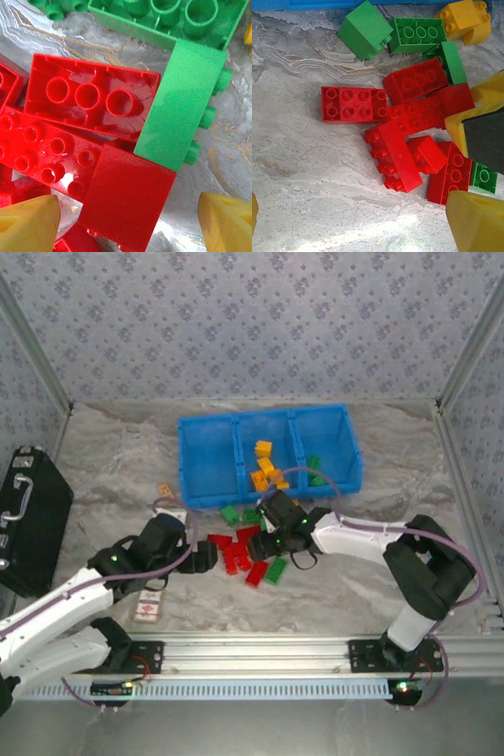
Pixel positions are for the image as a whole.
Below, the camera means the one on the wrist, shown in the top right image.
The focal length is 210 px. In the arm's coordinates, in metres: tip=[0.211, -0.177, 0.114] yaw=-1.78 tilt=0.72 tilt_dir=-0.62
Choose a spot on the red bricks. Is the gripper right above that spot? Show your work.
Red bricks: at (353, 104)
Going straight down, the gripper lands at: (314, 185)
Offset right in the picture ≈ 0.030 m
Offset up in the picture ≈ 0.073 m
Picture right, in the arm's axes = (cos(yaw), sin(yaw)) = (cos(-1.78), sin(-1.78)) = (-0.208, -0.978)
Picture up, in the arm's axes = (-sin(yaw), cos(yaw)) = (0.978, -0.208)
Move = offset right · picture right + offset up · picture up = 0.030 · (-0.208, -0.978) + 0.073 · (0.978, -0.208) = (0.065, -0.045) m
Target = tip + move = (0.211, -0.177) + (0.065, -0.045) = (0.276, -0.222) m
Distance to move = √(0.065² + (-0.045)²) = 0.079 m
Lined up (within 0.02 m)? 0.079 ≥ 0.02, so no
